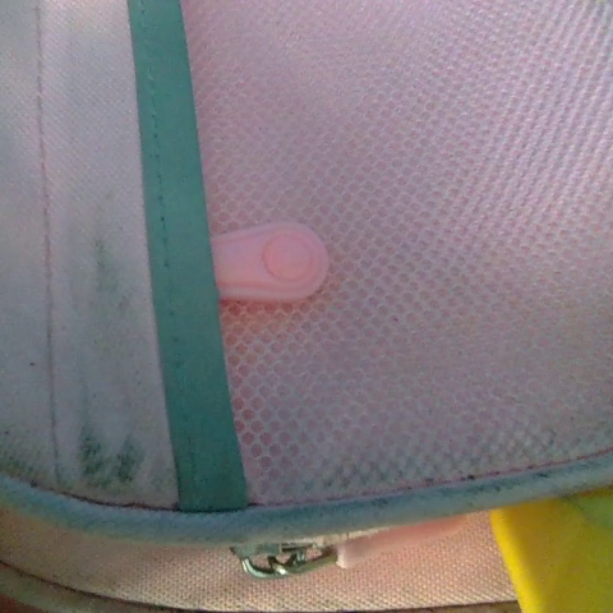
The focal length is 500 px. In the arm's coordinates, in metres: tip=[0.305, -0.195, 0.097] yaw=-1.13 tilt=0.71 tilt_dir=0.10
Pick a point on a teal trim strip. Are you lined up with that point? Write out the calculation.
Teal trim strip: pixel (178, 256)
Where the gripper would land if lowered vertically: (240, 488)
Offset right in the image ≈ -0.014 m
Offset up in the image ≈ 0.041 m
Image right, in the arm's axes = (cos(yaw), sin(yaw)) = (cos(-1.13), sin(-1.13)) = (0.427, -0.904)
Image up, in the arm's axes = (-sin(yaw), cos(yaw)) = (0.904, 0.427)
Move = offset right × image right + offset up × image up = -0.014 × (0.427, -0.904) + 0.041 × (0.904, 0.427) = (0.031, 0.030) m
Goal = tip + move = (0.305, -0.195) + (0.031, 0.030) = (0.336, -0.165) m
Distance to move = √(0.031² + 0.030²) = 0.043 m
Lined up (within 0.02 m)? 0.043 ≥ 0.02, so no
